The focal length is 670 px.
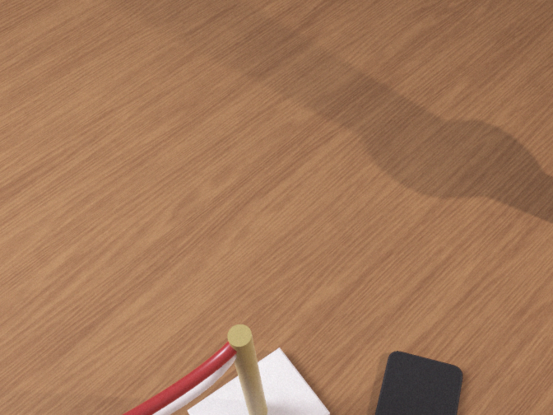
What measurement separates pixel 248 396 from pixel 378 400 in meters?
0.14

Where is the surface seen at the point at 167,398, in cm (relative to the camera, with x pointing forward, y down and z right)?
(52.0, 14.8, -8.4)

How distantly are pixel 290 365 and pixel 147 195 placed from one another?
0.988 ft

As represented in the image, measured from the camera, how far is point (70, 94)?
978 millimetres

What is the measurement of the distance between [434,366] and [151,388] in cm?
29.7

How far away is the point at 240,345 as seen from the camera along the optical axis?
1.720ft

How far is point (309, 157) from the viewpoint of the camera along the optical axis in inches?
34.59

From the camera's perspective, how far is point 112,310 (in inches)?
30.04

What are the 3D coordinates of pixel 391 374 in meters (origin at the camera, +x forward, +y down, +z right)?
(0.688, 0.172, 0.118)

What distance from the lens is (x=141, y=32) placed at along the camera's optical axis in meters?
1.05

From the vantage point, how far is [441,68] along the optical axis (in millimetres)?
962

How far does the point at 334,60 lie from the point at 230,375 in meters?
0.50

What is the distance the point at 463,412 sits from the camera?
0.67 meters

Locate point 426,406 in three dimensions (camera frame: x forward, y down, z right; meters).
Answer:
(0.666, 0.198, 0.150)

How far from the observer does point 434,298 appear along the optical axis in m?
0.75

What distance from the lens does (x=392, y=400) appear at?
26.46 inches
